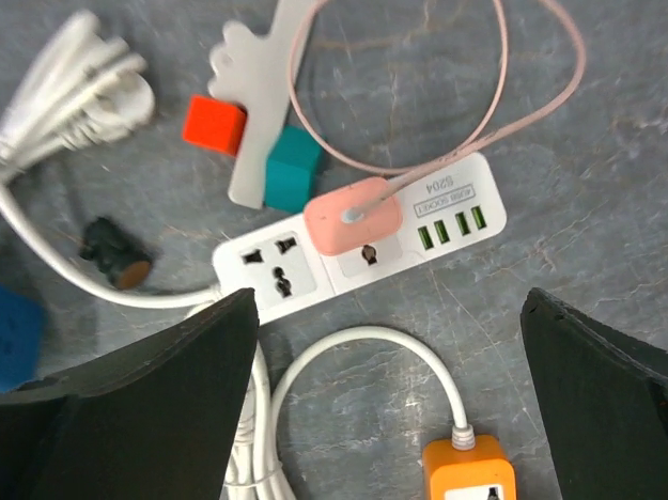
<question>Trimming the picture strip by strip from its bottom, does the white power strip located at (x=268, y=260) survive longer than the teal cube located at (x=294, y=158)?</question>
<answer>no</answer>
<question>Once the picture is rotated 180 degrees, which would have the larger top-origin y pixel value, the white power strip or the orange cube located at (x=215, y=120)?</question>
<answer>the orange cube</answer>
